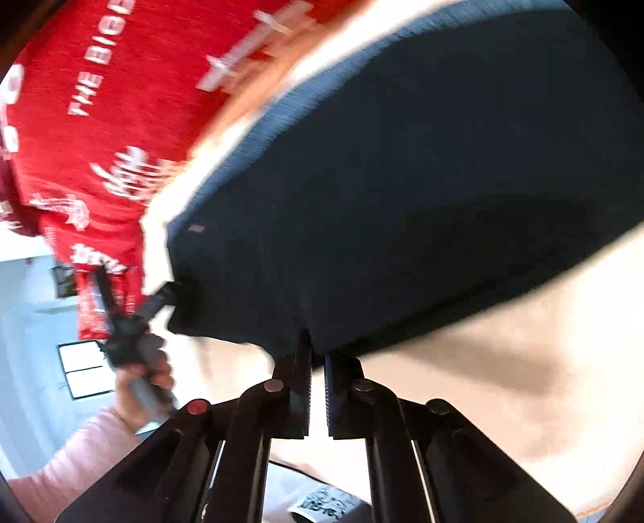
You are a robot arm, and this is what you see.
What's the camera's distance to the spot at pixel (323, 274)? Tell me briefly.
Around 6.4 inches.
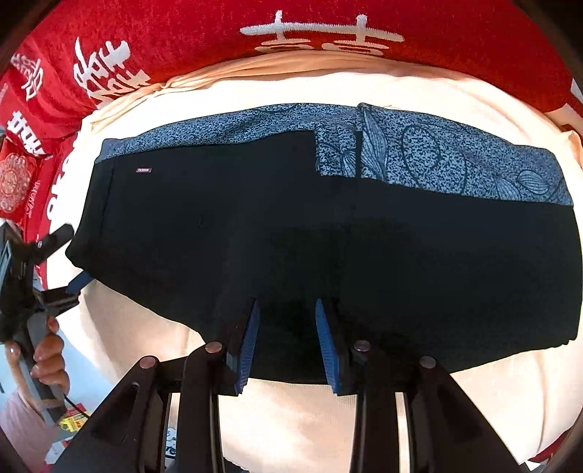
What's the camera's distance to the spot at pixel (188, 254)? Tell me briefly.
Around 6.8 inches.
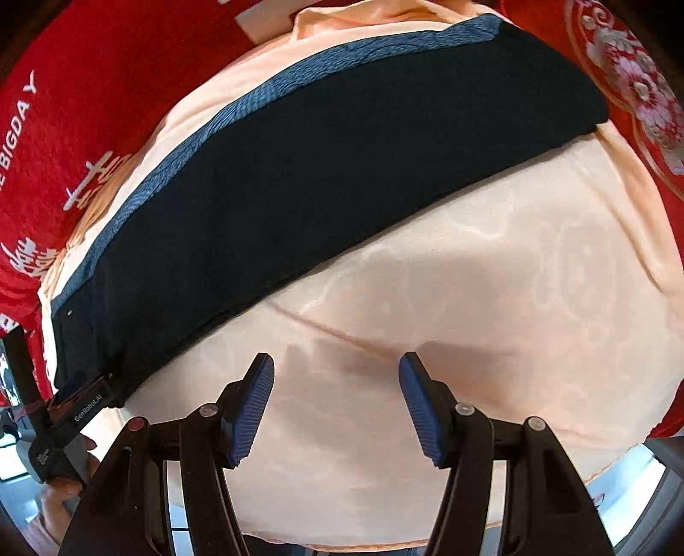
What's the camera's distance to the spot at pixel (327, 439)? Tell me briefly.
Around 5.7 inches.
